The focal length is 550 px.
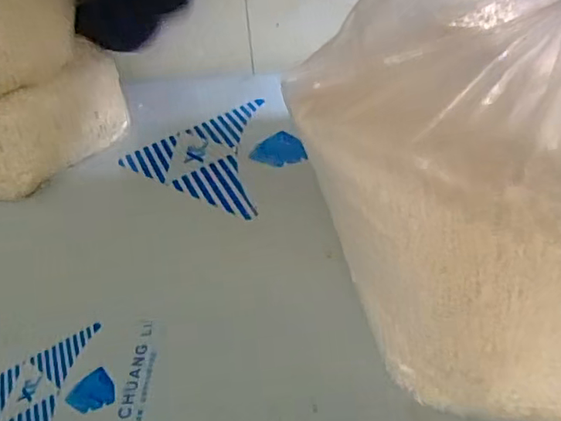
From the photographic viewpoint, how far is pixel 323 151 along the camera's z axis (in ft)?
0.899

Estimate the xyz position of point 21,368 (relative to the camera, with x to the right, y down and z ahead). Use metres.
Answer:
(-0.133, 0.081, 0.283)

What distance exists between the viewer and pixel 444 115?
8.64 inches

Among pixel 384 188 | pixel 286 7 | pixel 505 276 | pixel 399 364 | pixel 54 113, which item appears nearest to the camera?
pixel 505 276

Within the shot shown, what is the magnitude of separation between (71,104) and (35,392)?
223 mm

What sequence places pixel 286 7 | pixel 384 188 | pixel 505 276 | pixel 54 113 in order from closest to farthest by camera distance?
pixel 505 276 → pixel 384 188 → pixel 54 113 → pixel 286 7

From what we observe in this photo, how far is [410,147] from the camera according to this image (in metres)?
0.217

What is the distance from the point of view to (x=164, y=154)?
43.9 centimetres

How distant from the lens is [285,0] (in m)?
0.512

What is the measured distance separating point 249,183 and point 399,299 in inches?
6.94

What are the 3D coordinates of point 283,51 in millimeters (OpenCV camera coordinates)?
(3, -157, 536)

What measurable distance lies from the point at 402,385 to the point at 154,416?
114mm

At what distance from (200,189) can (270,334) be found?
0.137m

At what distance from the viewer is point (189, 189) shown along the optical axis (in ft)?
1.293

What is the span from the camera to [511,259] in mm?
197

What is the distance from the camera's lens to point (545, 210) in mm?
192

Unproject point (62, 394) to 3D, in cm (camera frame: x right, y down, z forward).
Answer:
(-10.6, 8.9, 26.9)

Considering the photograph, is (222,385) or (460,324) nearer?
(460,324)

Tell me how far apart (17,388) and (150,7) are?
13.92 inches

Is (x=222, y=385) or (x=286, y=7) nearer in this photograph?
(x=222, y=385)

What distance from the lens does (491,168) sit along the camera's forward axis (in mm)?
201

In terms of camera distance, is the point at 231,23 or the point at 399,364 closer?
the point at 399,364

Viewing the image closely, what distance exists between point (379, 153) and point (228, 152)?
0.714 feet
